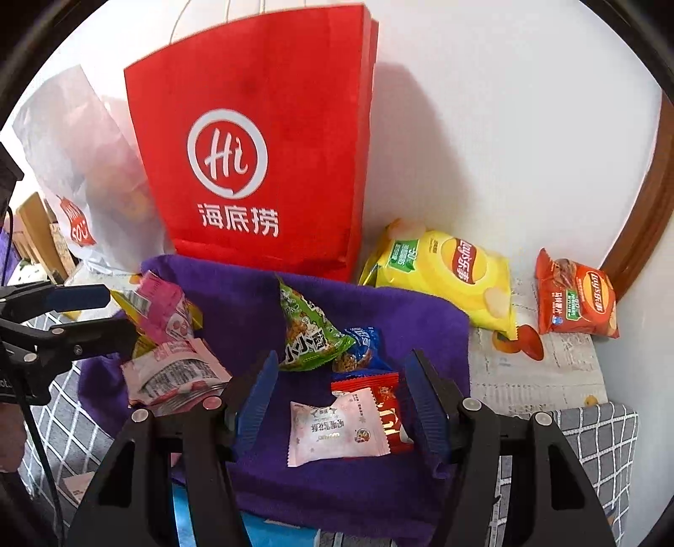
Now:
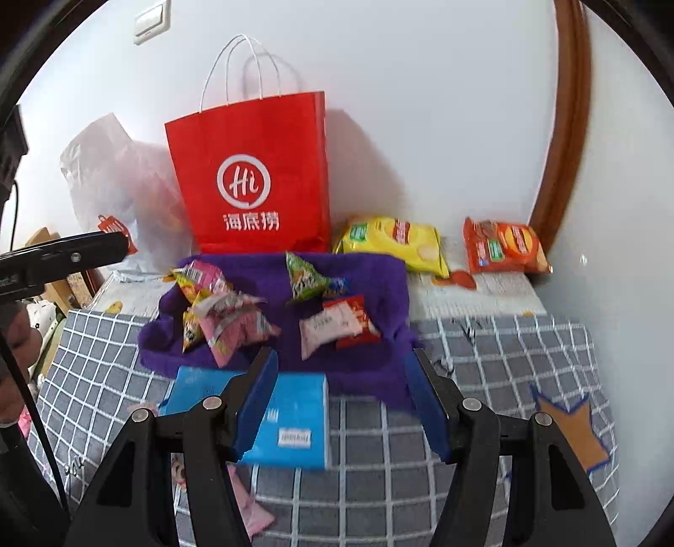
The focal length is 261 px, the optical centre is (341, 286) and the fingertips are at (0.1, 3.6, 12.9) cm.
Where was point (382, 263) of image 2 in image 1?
[436, 314]
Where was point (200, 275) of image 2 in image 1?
[148, 305]
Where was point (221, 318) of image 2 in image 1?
[161, 400]
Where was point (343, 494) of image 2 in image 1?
out of view
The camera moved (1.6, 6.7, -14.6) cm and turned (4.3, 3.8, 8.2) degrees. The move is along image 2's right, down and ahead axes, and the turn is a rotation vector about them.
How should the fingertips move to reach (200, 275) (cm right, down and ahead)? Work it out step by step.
In image 1: (148, 305)
Lens distortion: too large to triangulate
Depth ~ 30.7 cm
Right of the camera ~ -18.6 cm
Down from the camera ~ -1.4 cm
From the fingertips = (right, down, depth) - fingertips = (-18.6, -1.4, 30.7) - (0.1, 3.6, 12.9) = (-18.7, -5.0, 17.8) cm
Between the fingers? no
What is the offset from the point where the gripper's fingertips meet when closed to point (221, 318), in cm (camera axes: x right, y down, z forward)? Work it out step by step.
In image 1: (161, 400)
Lens distortion: too large to triangulate
Depth ~ 26.4 cm
Right of the camera ~ -13.3 cm
Down from the camera ~ 3.5 cm
From the fingertips = (right, down, depth) - fingertips = (-13.3, 3.5, 26.4) - (0.1, 3.6, 12.9) = (-13.4, -0.1, 13.5) cm
Between the fingers? no
